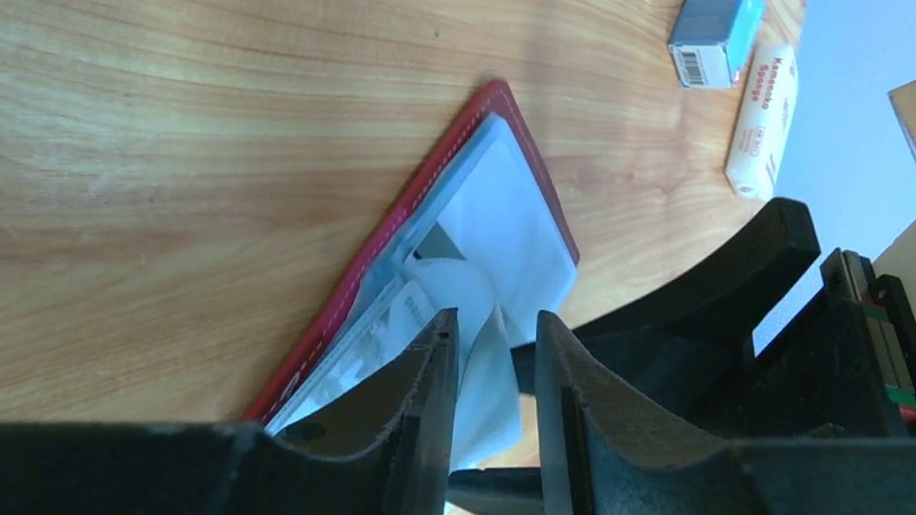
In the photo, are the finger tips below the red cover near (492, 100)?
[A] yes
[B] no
A
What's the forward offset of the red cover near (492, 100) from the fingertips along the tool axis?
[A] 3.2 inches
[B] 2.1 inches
A
